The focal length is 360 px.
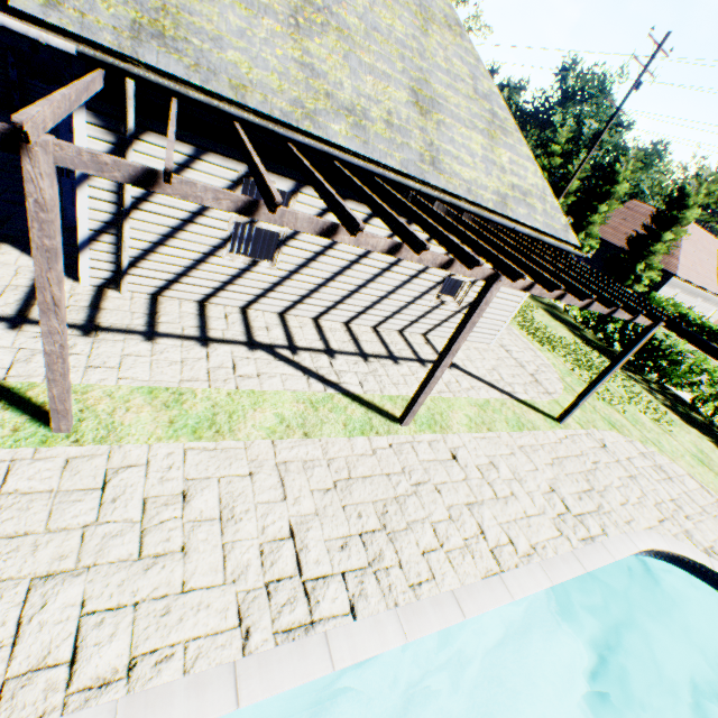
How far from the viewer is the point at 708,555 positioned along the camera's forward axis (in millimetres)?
6852

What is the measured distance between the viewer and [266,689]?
2973mm

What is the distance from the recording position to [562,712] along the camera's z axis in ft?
21.1

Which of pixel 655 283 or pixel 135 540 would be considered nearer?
pixel 135 540

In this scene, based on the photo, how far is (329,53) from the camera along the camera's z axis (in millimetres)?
6070

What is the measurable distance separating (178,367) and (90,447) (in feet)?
5.57

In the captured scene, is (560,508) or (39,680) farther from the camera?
(560,508)

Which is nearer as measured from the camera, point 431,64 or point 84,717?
point 84,717

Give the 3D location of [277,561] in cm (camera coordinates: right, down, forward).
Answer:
(-87, 216, 382)

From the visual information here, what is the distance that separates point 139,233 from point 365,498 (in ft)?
18.0

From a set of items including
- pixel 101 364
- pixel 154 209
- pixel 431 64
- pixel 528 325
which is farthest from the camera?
pixel 528 325

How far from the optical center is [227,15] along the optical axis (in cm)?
519

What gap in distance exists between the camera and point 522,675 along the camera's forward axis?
261 inches

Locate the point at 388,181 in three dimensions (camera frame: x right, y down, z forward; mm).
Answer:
(524, -3134, 6328)

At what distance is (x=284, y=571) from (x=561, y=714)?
655 centimetres

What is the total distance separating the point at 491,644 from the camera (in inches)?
269

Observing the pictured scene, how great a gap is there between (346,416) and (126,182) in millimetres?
4300

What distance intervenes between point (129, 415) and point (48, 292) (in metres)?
1.95

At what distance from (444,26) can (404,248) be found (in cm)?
747

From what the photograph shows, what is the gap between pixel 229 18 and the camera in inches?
205

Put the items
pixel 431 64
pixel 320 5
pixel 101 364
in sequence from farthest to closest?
pixel 431 64
pixel 320 5
pixel 101 364

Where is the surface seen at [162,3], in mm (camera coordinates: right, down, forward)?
(-2584, -4659, 4711)

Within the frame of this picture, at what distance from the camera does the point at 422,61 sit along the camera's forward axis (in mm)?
7355
